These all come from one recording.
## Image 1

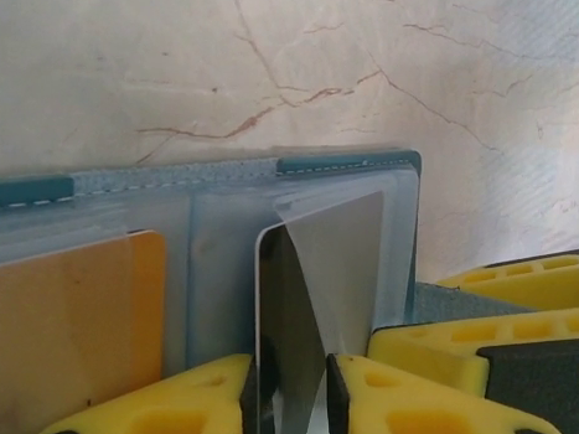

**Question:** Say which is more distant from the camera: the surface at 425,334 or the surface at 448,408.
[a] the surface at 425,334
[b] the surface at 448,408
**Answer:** a

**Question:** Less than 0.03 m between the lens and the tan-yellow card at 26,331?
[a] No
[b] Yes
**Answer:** a

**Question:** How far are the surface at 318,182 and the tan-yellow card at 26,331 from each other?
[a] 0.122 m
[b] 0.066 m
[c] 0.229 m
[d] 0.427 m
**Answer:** b

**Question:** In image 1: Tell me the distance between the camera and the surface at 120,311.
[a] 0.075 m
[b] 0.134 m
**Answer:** a

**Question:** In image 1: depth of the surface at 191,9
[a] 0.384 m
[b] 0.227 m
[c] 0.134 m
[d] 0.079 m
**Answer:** d

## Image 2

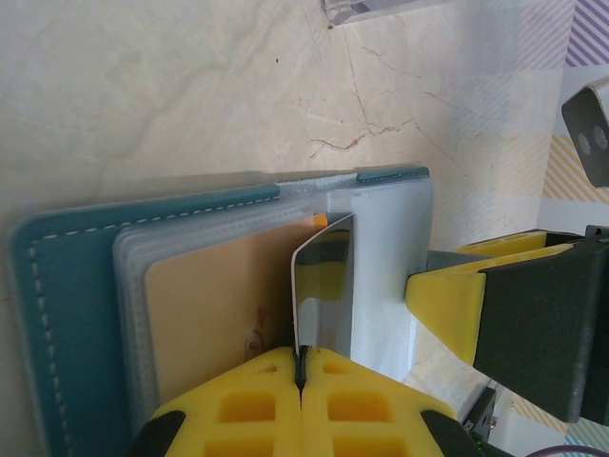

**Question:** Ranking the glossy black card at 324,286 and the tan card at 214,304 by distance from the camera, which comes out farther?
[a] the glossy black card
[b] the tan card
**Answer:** a

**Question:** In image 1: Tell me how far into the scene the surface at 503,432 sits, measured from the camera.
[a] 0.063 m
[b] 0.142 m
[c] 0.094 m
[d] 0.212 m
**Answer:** a

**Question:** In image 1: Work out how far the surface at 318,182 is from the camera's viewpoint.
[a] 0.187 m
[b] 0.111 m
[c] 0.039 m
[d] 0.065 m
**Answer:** b

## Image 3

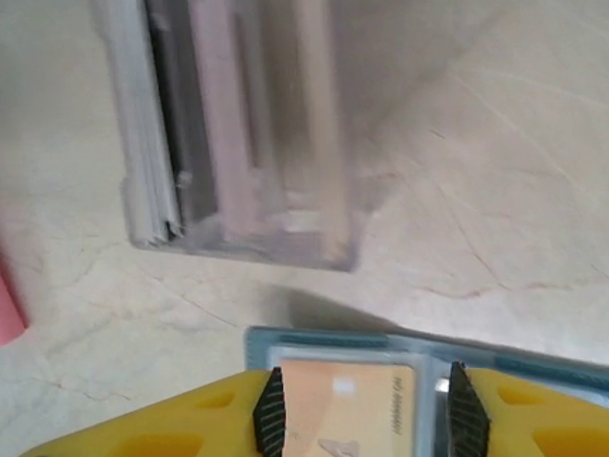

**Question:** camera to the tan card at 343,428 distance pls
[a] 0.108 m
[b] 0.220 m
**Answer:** b

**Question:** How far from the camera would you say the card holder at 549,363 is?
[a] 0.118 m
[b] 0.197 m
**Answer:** b

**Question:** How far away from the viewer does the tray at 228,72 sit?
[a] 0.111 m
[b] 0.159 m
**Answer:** b

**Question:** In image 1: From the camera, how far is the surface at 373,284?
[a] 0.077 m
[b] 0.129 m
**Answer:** b

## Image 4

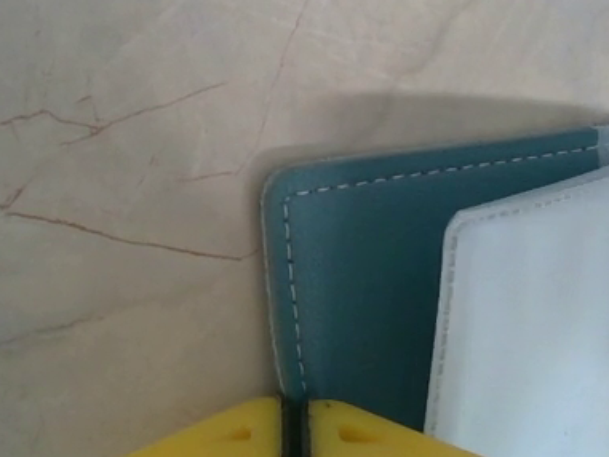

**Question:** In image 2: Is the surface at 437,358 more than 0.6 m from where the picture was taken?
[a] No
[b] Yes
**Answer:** a

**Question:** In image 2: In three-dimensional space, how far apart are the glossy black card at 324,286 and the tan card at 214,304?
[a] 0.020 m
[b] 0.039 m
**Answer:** b

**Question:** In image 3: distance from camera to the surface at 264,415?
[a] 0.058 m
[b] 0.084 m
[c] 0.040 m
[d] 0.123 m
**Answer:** b

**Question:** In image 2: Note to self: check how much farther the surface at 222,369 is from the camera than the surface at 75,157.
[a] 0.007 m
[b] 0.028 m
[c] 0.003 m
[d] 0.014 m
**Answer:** b

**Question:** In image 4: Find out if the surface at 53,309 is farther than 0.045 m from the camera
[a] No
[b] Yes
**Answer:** b

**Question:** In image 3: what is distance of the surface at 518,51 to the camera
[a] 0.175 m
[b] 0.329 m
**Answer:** a

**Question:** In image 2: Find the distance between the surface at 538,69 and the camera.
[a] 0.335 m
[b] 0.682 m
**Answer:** a

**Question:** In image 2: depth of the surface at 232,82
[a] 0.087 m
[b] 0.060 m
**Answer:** a

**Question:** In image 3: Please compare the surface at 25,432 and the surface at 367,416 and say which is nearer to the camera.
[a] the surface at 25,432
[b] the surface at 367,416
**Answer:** b

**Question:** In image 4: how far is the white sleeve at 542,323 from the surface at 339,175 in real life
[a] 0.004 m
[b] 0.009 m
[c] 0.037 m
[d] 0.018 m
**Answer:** c

